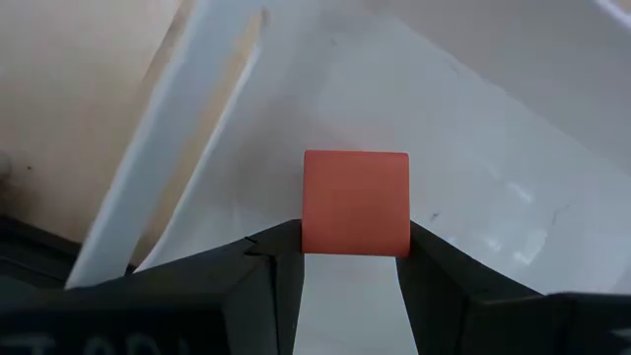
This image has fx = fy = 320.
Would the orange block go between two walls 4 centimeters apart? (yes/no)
yes

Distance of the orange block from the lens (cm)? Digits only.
8.2

